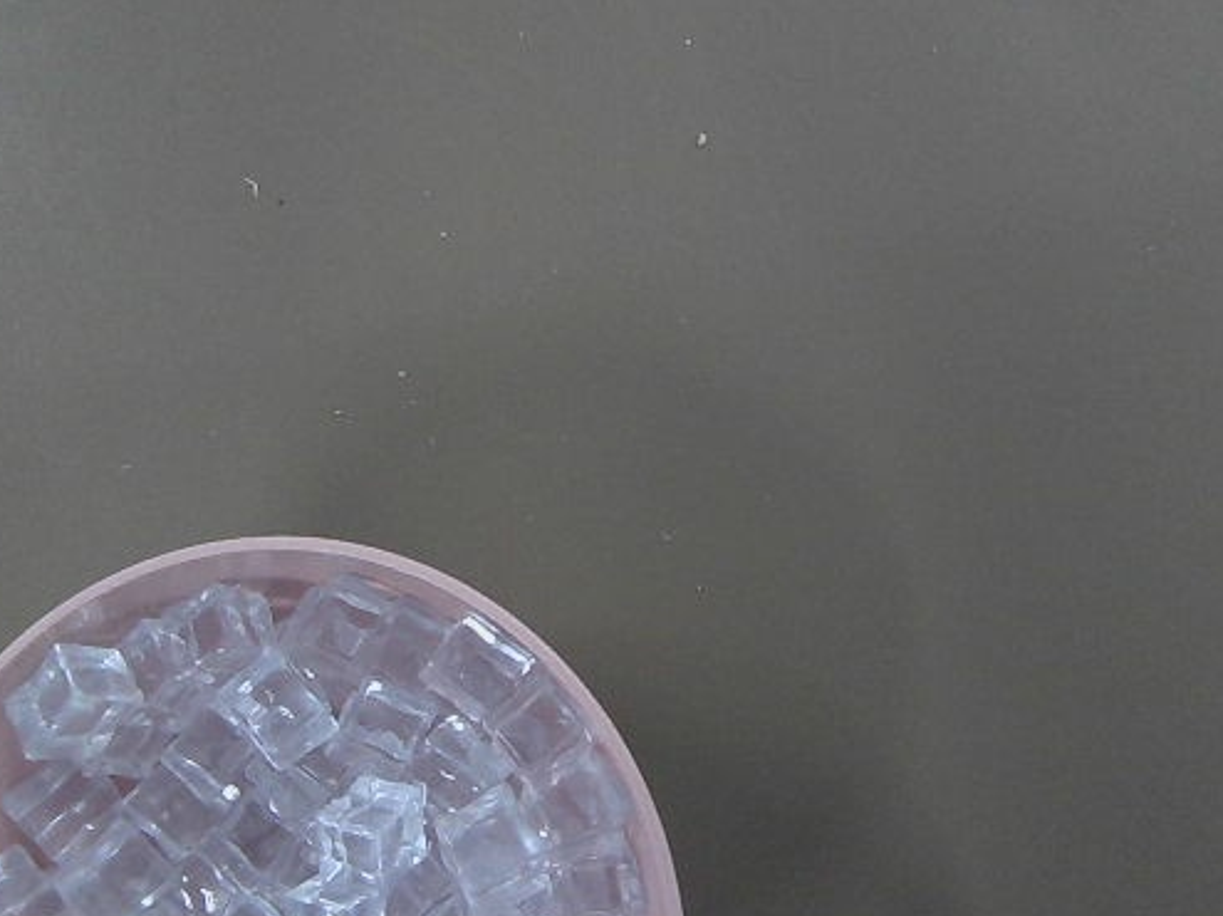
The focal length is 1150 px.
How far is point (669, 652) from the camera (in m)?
0.366
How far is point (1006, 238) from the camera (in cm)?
37.1
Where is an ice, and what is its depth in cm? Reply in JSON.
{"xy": [65, 709], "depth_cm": 29.7}
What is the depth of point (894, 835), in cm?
35.3
